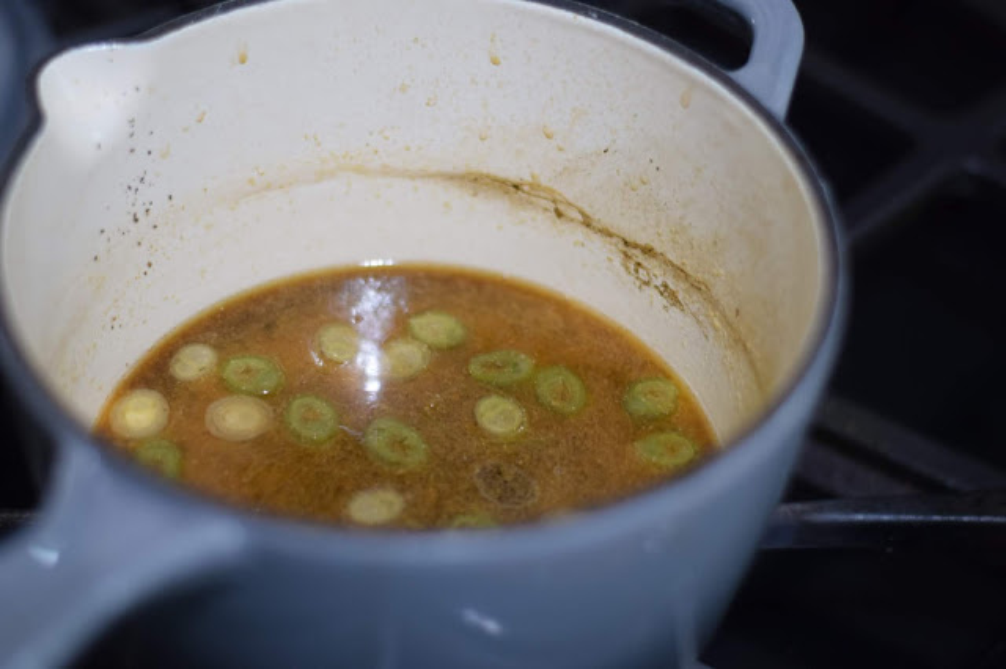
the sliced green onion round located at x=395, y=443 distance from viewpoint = 16.7 in.
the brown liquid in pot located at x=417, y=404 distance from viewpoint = 17.3 in.
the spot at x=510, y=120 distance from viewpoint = 17.8 in.
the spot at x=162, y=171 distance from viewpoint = 16.8 in.
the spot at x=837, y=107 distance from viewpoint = 23.0 in.
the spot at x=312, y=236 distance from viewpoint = 18.5 in.
